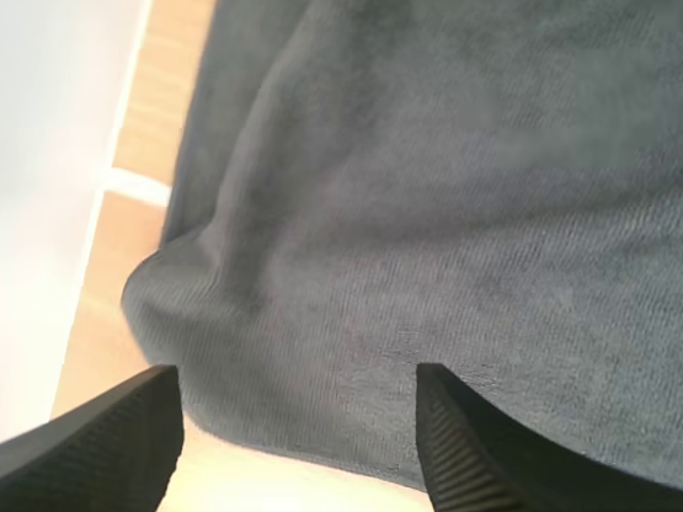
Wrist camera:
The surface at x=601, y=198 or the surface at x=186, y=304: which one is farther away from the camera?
surface at x=186, y=304
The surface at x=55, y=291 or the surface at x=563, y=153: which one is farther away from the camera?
surface at x=55, y=291
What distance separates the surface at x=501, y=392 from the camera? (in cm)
21
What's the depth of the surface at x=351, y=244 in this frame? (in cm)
22
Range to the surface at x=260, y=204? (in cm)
23
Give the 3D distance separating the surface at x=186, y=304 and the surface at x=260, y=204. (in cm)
6
